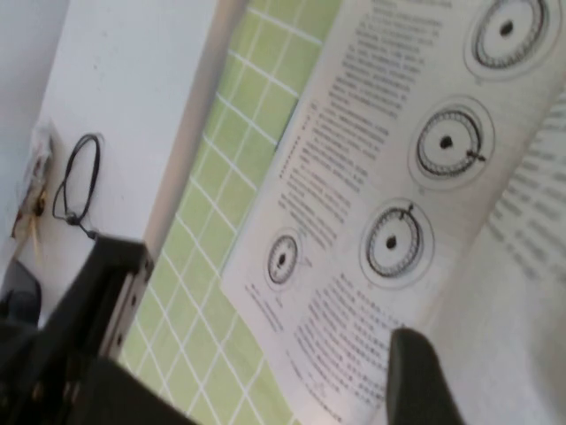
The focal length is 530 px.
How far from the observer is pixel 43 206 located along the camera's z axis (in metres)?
0.91

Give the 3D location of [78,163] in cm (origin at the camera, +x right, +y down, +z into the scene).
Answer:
(-30.6, -9.2, 81.5)

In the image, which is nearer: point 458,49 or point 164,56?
point 458,49

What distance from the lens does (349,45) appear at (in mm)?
358

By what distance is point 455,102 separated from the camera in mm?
271

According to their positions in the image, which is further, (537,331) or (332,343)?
(332,343)

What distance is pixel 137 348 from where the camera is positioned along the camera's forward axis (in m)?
0.55

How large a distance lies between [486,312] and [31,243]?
33.94 inches

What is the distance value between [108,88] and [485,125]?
0.64 m

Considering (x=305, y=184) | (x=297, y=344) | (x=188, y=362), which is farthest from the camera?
(x=188, y=362)

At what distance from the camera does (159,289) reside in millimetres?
536

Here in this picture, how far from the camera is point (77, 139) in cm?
84.3

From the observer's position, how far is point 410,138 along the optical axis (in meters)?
0.29

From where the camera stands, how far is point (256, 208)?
414 mm

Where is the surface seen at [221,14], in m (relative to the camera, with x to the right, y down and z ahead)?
(-0.062, -0.219, 0.563)

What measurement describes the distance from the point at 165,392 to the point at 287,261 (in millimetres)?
209

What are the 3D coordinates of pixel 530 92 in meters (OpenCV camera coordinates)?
(0.113, -0.060, 0.246)

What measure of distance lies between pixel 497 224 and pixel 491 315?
0.04 m

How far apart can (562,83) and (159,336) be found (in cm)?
40.5

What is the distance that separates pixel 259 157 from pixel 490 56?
0.22 meters

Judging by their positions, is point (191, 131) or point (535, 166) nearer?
point (535, 166)

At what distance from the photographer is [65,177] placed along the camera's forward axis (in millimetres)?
850

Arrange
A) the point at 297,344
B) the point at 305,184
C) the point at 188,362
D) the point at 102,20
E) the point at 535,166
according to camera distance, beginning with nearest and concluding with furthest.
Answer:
the point at 535,166, the point at 297,344, the point at 305,184, the point at 188,362, the point at 102,20
